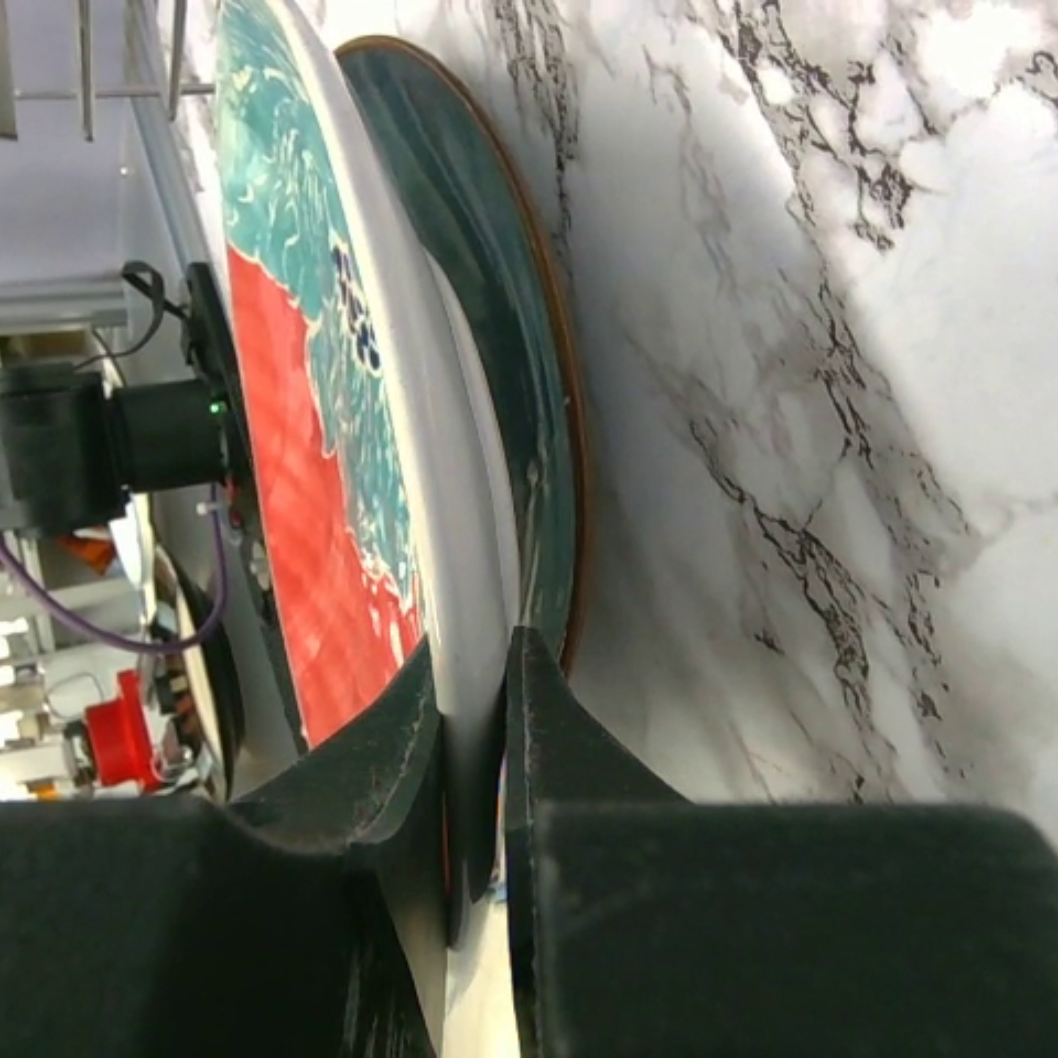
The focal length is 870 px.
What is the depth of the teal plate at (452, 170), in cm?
20.3
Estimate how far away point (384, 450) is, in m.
0.201
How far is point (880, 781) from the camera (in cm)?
16.0
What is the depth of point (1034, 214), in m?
0.119
